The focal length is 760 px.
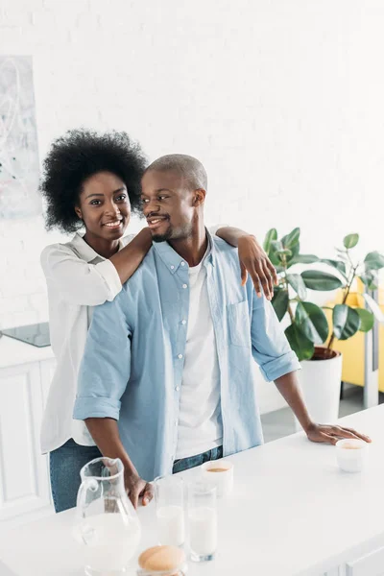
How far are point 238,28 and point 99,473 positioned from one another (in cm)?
323

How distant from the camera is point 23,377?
289 cm

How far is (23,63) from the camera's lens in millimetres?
3277

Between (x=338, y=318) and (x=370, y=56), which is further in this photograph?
(x=370, y=56)

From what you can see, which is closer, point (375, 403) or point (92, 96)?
point (92, 96)

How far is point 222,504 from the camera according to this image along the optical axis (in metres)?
1.45

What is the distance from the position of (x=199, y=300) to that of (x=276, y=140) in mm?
2628

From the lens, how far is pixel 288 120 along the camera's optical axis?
4.21 meters

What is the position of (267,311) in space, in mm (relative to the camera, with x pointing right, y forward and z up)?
(186, 1873, -58)

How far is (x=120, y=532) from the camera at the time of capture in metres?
1.16

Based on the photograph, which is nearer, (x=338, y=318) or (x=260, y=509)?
(x=260, y=509)

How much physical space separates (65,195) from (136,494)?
89 centimetres

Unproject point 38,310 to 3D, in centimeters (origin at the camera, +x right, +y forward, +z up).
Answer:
(-70, 345, -10)

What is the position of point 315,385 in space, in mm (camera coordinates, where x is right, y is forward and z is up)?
(618, 3803, -488)

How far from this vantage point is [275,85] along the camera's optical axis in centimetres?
412

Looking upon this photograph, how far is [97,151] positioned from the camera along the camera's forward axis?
196 centimetres

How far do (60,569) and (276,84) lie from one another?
336cm

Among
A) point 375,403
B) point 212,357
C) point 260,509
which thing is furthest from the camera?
point 375,403

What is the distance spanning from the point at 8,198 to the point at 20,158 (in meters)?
0.18

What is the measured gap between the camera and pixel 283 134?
420 cm

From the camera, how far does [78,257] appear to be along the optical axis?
1.84m

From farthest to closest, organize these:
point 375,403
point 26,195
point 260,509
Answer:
point 375,403
point 26,195
point 260,509

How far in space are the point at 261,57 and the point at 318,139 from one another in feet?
2.00
